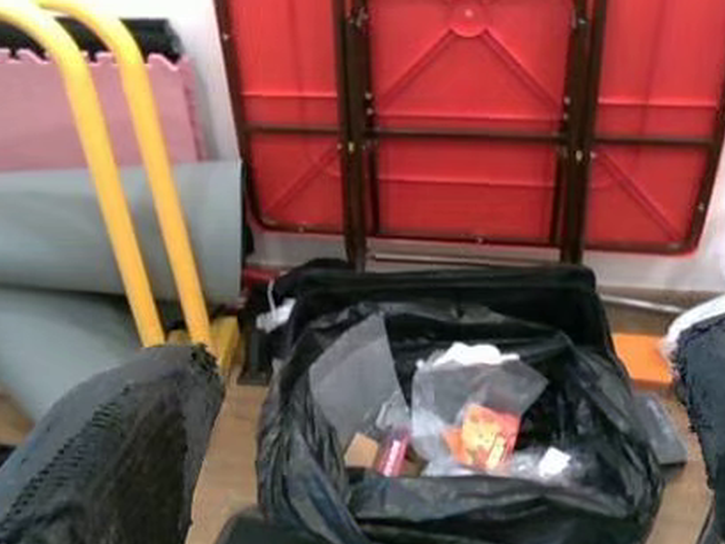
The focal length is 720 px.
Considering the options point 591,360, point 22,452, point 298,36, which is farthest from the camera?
point 298,36

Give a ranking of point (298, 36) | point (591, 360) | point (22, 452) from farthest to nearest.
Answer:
point (298, 36), point (591, 360), point (22, 452)

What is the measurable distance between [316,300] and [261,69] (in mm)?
446

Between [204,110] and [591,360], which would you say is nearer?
[591,360]

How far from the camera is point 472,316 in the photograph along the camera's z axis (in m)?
1.086

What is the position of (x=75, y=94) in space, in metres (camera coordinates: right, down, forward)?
(-0.410, -0.253, 1.030)

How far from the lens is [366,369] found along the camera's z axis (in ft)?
3.449

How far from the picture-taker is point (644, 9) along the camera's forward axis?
1110mm

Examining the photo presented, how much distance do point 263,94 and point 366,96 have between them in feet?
0.655

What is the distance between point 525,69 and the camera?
1.190 m

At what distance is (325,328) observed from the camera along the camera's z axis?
1.117 meters

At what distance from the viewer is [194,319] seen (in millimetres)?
1294

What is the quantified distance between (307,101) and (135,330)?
0.531m

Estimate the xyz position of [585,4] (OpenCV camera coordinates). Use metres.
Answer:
(0.339, -0.406, 1.077)

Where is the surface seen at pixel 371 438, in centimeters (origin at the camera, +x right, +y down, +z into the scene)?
(1.3, 24.4, 106.4)

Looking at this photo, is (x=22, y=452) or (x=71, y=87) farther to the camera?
(x=71, y=87)

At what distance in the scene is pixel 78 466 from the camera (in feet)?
0.232

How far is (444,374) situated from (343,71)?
523mm

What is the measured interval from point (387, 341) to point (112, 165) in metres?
0.497

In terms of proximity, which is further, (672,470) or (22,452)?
(672,470)

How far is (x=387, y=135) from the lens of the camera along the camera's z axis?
4.267 feet

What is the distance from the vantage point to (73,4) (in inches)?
39.69

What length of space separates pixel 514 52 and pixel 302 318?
1.828 ft
